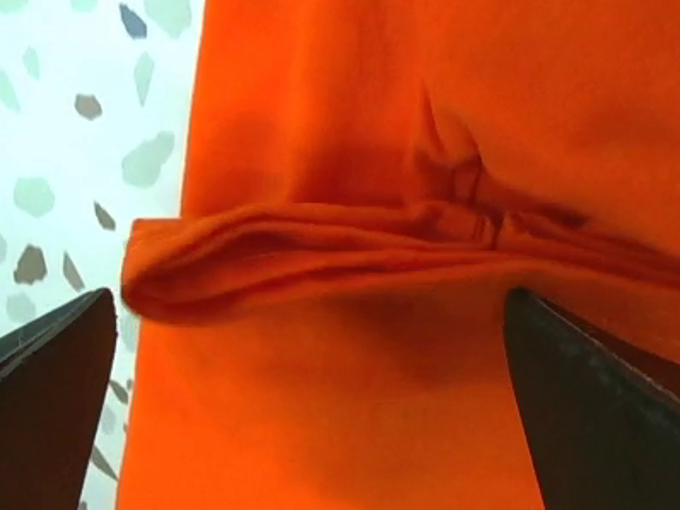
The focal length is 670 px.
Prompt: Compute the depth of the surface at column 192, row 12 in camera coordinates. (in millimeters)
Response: 175 mm

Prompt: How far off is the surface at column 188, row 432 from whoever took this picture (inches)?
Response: 7.8 in

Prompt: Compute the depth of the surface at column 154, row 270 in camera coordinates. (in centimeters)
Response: 15.3 cm

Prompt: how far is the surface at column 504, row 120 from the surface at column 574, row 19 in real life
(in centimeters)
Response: 2.2 cm

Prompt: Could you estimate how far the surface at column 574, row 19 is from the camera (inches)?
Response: 4.8 in

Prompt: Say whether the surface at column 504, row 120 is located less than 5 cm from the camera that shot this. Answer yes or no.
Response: No

